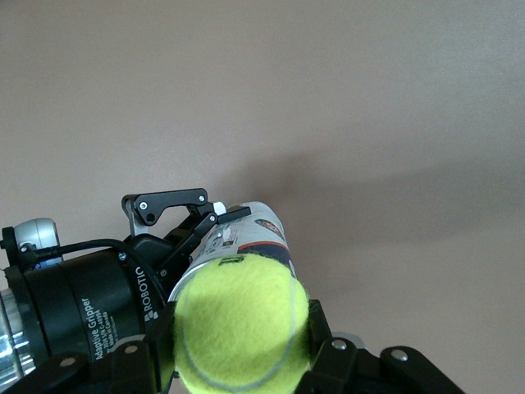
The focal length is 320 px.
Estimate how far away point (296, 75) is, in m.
0.349
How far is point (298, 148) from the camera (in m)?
0.363
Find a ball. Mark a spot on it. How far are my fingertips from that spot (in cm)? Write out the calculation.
Where the fingertips would meet: pixel (243, 314), depth: about 16.4 cm
Ball: pixel (239, 324), depth: about 12.9 cm
Ahead = object depth - fingertip depth = 12.9 - 16.4 = -3.5 cm
Right of the fingertips: about 0.1 cm
Down from the fingertips: about -0.8 cm
Straight-line distance = sqrt(ahead^2 + right^2 + down^2) = sqrt((-3.5)^2 + 0.1^2 + (-0.8)^2) = 3.6 cm
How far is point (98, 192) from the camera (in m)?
0.463
